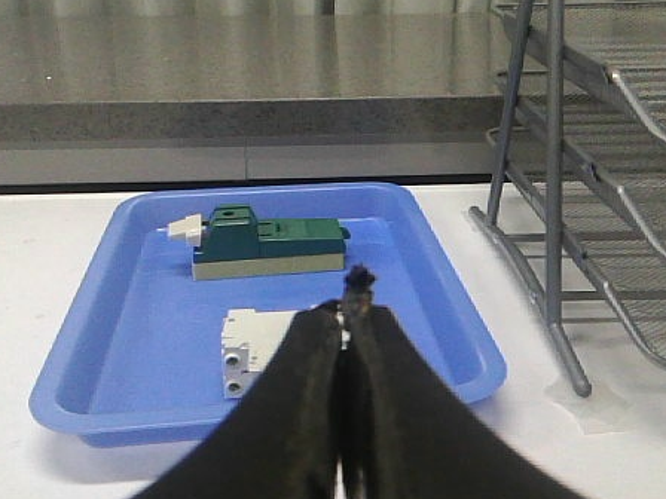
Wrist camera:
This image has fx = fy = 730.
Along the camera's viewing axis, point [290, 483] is 2.8 inches out.
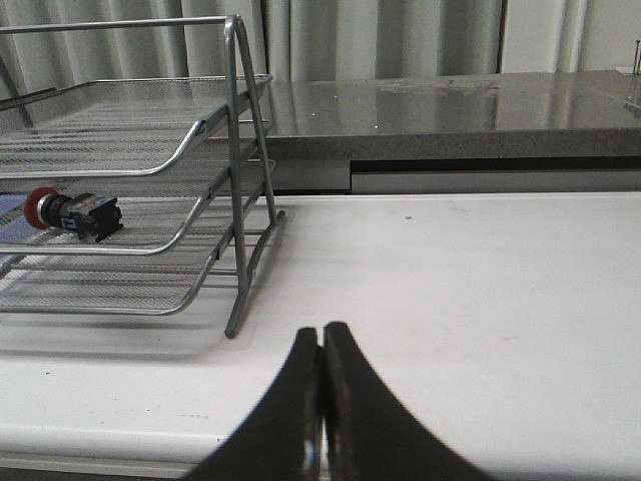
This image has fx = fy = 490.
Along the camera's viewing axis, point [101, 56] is 53.4 inches out.
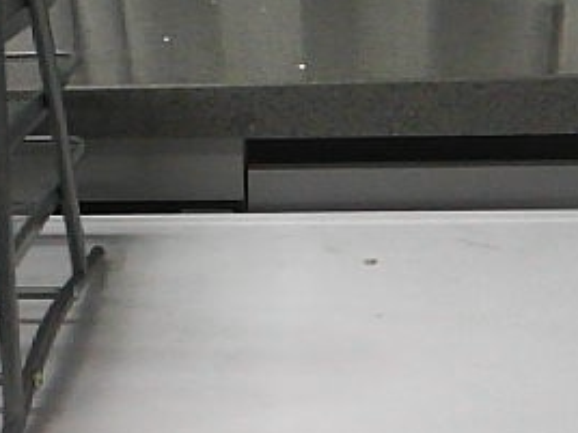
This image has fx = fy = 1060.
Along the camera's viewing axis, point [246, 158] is 30.0 inches out.
